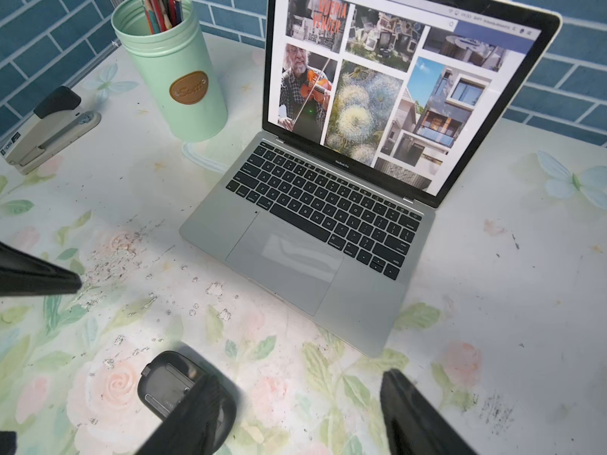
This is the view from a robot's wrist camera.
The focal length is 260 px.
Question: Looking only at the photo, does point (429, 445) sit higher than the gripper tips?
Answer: No.

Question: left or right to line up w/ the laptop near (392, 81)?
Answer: Right.

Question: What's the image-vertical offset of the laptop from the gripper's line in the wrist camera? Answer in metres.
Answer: Up by 0.105 m.

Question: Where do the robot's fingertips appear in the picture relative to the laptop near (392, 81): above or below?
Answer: Below.

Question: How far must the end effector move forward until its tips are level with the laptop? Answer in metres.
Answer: 0.293 m.

